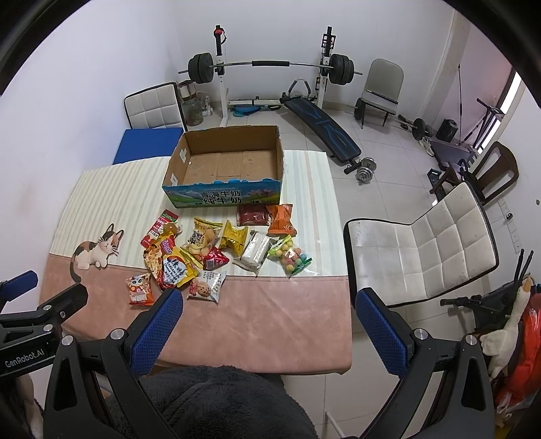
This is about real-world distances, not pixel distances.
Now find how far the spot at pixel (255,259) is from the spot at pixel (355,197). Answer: 1.21 m.
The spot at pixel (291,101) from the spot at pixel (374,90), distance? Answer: 0.87 m.
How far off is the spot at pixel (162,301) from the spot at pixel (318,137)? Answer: 1.98 m.
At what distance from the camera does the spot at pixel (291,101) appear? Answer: 1.76 m.
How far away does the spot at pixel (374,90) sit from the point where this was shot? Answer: 1.58 m.
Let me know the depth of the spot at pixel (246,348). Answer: 0.41 m.
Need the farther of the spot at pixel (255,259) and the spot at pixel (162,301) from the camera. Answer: The spot at pixel (255,259).
